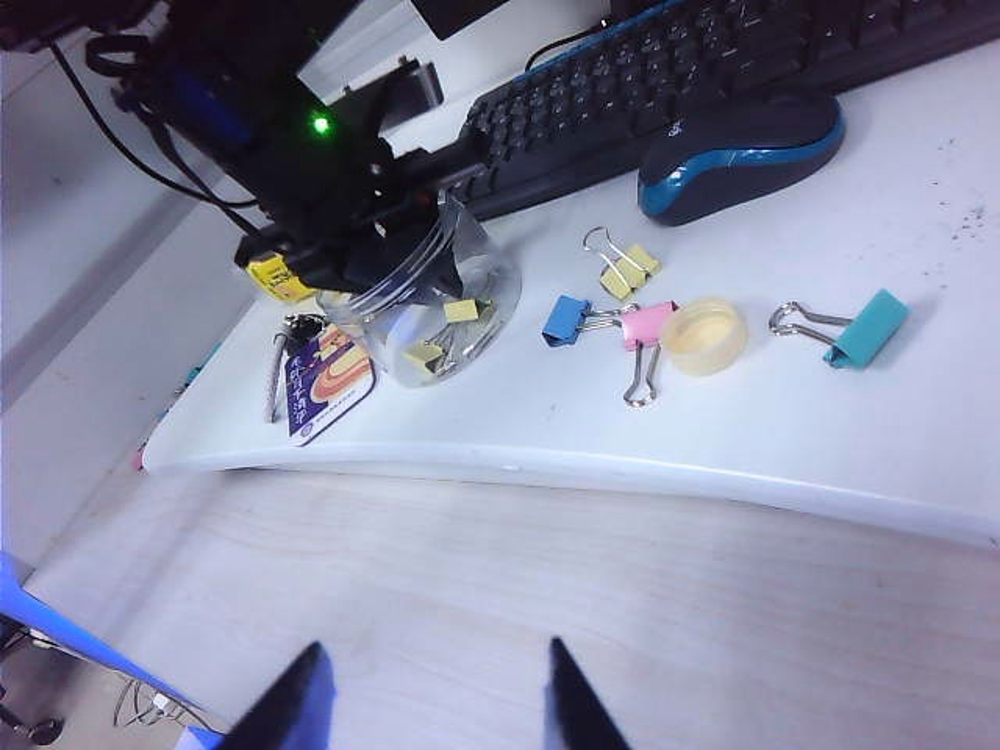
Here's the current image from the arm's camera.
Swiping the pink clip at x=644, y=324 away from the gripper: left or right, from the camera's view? Right
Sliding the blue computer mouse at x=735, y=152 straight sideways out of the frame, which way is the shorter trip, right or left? Right
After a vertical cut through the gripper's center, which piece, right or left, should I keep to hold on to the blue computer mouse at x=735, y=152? Right
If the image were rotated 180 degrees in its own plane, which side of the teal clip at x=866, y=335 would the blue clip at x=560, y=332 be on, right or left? Right
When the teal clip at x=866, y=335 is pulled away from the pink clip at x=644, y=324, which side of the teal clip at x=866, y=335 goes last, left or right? Left
